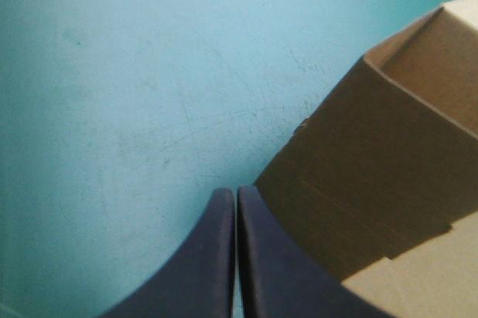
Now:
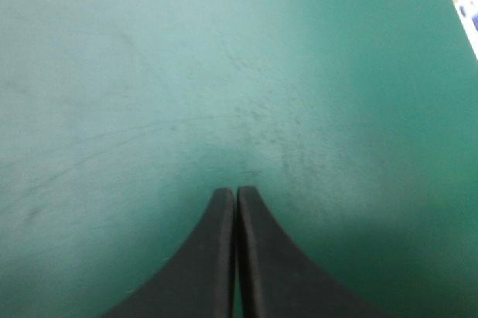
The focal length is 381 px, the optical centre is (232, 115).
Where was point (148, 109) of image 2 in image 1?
[235, 100]
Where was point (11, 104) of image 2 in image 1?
[148, 96]
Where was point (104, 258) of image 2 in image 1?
[208, 197]
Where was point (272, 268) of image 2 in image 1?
on the gripper
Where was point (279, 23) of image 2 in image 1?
[341, 34]
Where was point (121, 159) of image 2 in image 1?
[217, 133]
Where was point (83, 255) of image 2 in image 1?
[194, 193]
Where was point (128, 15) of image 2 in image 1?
[218, 36]
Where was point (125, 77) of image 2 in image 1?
[218, 78]
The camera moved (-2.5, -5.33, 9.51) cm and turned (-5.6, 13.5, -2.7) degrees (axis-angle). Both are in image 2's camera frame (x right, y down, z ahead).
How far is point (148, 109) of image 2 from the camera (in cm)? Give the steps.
Match in image 1: (235, 100)
Lens distortion: small
Without the rotation = (235, 100) rotated by (5.6, -13.5, 2.7) degrees = (145, 59)
Parallax in y = 59 − 109 = -50 px
Pixels from centre = 59 − 115 = -56 px
Depth = (focal length × move down − pixels from centre × move ahead) ÷ parallax = (381 × (-5.33) − (-56) × 9.51) ÷ (-50) = (-2030.73 − (-532.56)) ÷ (-50) = -1498.17 ÷ (-50) = 30.0 cm
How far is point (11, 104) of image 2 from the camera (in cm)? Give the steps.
Match in image 1: (148, 96)
Lens distortion: small
Without the rotation = (148, 96) rotated by (5.6, -13.5, 2.7) degrees = (47, 48)
Parallax in y = 48 − 104 = -56 px
Pixels from centre = 48 − 115 = -67 px
Depth = (focal length × move down − pixels from centre × move ahead) ÷ parallax = (381 × (-5.33) − (-67) × 9.51) ÷ (-56) = (-2030.73 − (-637.17)) ÷ (-56) = -1393.56 ÷ (-56) = 24.9 cm
